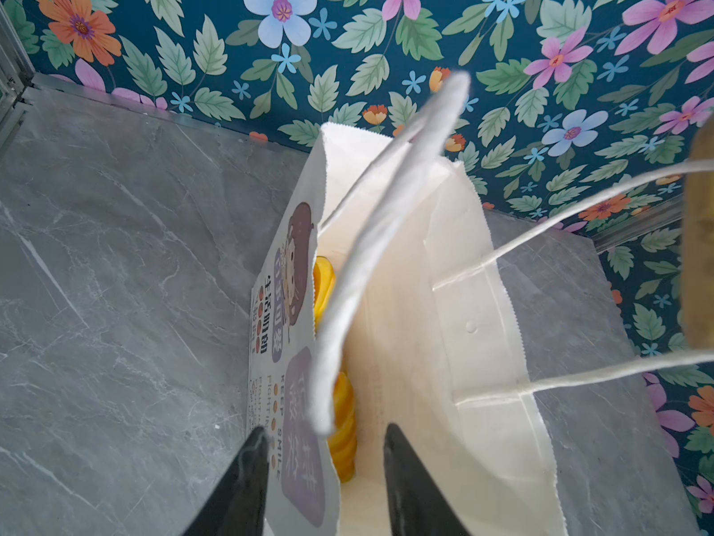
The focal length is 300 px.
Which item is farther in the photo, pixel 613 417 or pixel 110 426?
pixel 613 417

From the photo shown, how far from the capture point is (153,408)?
30.2 centimetres

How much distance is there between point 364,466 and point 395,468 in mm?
214

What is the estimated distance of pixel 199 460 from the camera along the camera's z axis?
11.92 inches

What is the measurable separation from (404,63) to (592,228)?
25.32 inches

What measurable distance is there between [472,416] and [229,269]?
33.1 centimetres

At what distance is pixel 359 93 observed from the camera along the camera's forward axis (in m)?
0.46

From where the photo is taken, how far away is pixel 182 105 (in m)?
0.46

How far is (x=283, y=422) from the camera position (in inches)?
6.48

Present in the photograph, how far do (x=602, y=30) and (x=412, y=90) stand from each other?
0.23 m

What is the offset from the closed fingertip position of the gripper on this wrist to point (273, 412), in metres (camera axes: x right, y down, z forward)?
(-0.047, 0.039, 0.103)

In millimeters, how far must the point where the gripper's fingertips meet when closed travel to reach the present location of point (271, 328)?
152

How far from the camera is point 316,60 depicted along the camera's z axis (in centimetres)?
41.8

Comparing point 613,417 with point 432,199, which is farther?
point 613,417

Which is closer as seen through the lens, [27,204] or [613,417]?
[27,204]

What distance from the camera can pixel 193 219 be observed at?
39.9 cm

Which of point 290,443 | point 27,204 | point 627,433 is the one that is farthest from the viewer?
point 627,433

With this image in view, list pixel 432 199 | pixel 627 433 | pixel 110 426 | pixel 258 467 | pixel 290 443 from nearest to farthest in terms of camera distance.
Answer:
1. pixel 258 467
2. pixel 290 443
3. pixel 432 199
4. pixel 110 426
5. pixel 627 433

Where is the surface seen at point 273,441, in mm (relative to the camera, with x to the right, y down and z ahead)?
(-51, 98, 175)

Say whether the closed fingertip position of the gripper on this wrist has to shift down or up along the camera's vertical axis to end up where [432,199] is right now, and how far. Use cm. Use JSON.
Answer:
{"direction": "up", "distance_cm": 10.0}

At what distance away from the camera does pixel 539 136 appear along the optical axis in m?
0.55

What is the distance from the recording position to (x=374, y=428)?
265mm

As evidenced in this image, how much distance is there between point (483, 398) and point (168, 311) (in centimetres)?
34.4

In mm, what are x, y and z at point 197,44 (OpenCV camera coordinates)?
(-218, -285, 390)

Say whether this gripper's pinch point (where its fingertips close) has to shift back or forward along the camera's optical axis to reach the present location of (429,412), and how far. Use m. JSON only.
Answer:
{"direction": "forward", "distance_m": 0.119}

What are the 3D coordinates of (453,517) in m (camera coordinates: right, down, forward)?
(0.019, 0.047, 0.062)

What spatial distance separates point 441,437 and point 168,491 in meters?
0.28
